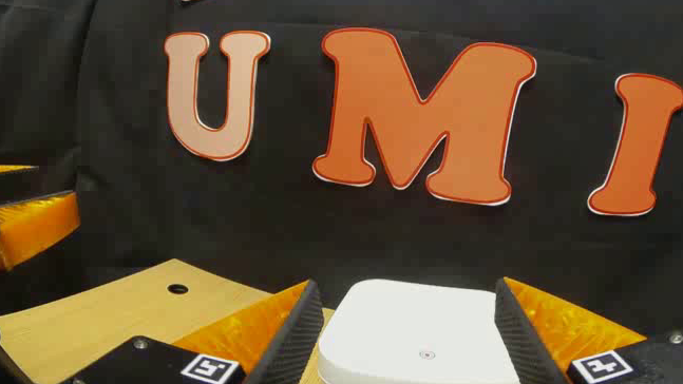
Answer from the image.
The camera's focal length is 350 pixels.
Query: Please determine how far apart the shut white bin at x=417, y=369 and the spot at x=355, y=12 are. Answer in centimetres. Return JSON.
Result: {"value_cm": 56.2}
Query: The shut white bin at x=417, y=369 or the spot at x=655, y=75, farther from camera? Return JSON.
Result: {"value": "spot at x=655, y=75"}
Query: what is distance of the spot at x=355, y=12 to the camera
Answer in centimetres. Return JSON.
Result: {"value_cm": 48.6}
Query: dist the spot at x=655, y=75 to the spot at x=630, y=290 (centimetres)? Return JSON.
Result: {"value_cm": 46.5}
Query: What's the depth to the spot at x=630, y=290 (centimetres)? Return JSON.
Result: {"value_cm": 45.1}
